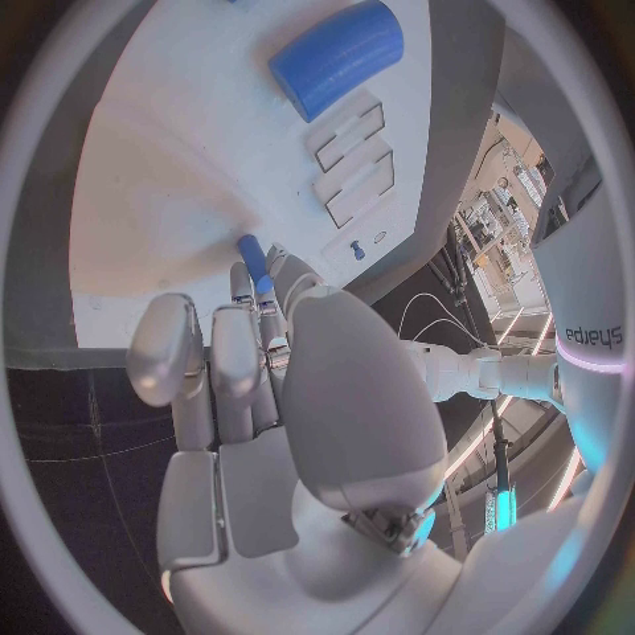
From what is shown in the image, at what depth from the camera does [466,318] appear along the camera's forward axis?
57.2 cm

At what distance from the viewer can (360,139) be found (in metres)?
0.10

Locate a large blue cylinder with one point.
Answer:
(336, 57)

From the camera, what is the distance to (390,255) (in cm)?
36.2

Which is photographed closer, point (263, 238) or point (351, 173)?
point (351, 173)

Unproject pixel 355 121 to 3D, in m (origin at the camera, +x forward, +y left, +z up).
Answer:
(0.089, -0.029, 0.103)

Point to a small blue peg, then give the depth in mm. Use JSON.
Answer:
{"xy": [254, 261], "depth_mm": 130}

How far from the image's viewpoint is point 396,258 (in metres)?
0.39

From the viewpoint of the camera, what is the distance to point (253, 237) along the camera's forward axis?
135mm

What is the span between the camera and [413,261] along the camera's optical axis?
0.49 meters

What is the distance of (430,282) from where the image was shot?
67.0 cm

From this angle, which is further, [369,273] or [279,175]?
[369,273]

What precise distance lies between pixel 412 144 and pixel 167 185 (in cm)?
20.9

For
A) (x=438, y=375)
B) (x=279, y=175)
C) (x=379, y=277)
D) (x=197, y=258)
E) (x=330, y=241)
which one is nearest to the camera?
(x=279, y=175)

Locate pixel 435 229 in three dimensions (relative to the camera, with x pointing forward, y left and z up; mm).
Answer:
(364, -312, 176)

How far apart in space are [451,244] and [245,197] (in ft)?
2.56

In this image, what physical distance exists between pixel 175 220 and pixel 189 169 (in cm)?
3.3

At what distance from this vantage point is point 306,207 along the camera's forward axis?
0.15 meters

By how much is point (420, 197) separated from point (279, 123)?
232mm
